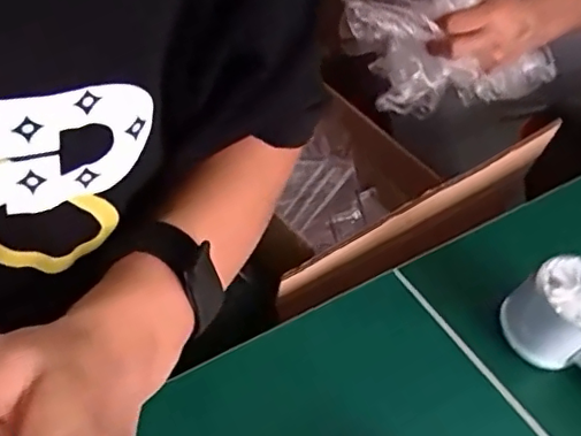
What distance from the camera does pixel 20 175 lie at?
0.859 feet

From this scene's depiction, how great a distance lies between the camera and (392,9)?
694mm

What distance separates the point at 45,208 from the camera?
0.927ft

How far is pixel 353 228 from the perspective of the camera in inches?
32.88

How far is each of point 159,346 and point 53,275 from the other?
0.240 feet

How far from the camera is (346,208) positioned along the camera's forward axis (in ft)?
2.60

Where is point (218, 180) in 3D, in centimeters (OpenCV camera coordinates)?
(-4.3, -2.2, 37.6)

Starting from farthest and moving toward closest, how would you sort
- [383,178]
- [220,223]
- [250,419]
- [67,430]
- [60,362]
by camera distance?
[383,178] → [250,419] → [220,223] → [60,362] → [67,430]

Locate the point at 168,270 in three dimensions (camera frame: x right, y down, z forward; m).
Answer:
(-0.060, 0.026, 0.311)

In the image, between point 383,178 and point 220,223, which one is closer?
point 220,223

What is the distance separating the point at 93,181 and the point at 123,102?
0.04 m

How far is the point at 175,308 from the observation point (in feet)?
1.02

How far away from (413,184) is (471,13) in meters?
0.23

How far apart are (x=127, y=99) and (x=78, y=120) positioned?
0.85 inches

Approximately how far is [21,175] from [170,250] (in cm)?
8.5

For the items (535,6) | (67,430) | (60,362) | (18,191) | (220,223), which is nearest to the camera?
(67,430)

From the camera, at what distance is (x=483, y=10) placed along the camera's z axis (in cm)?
70.0

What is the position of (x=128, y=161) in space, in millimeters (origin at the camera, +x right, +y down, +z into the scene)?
(-76, -26, 295)

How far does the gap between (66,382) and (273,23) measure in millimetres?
169

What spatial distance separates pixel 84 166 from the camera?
278 mm

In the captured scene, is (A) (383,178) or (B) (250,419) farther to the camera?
(A) (383,178)

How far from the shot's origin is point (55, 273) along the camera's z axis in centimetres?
32.2
